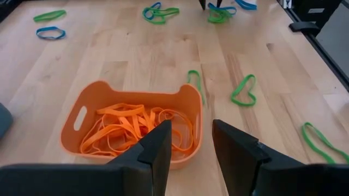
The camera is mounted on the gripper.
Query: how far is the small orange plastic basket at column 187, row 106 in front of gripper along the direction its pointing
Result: 12.9 cm.
